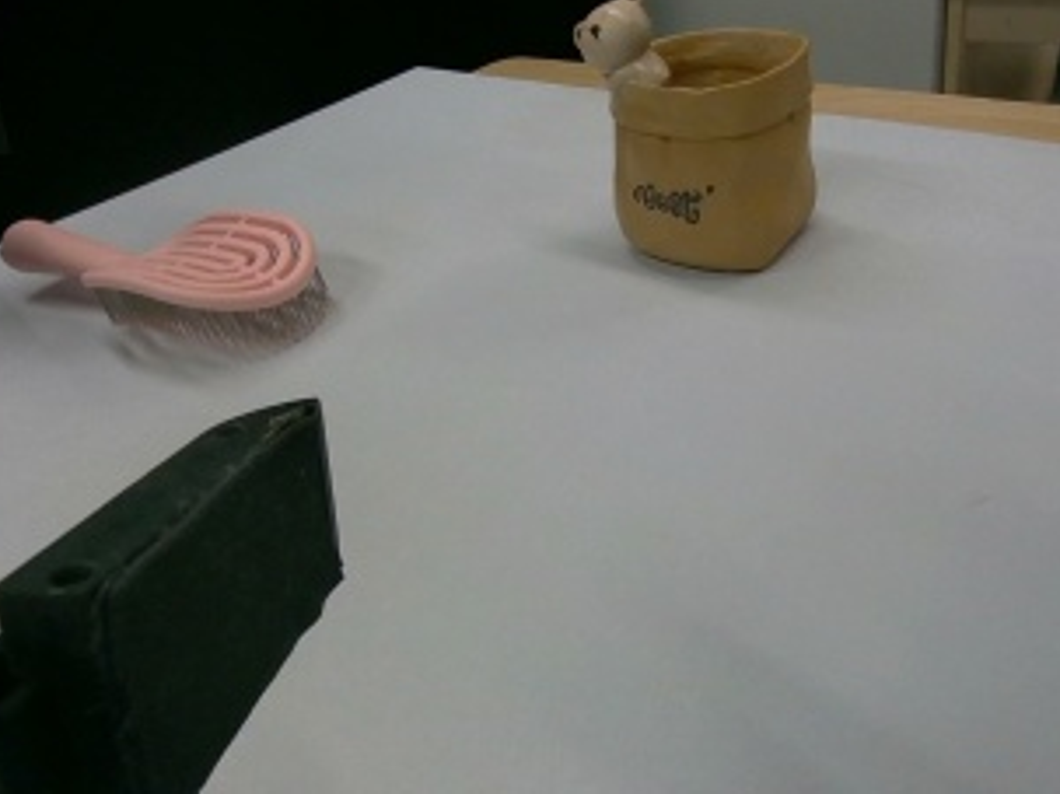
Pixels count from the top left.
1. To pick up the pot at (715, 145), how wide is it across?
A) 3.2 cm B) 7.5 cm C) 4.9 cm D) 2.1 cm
B
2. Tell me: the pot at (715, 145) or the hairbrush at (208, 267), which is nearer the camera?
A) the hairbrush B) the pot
B
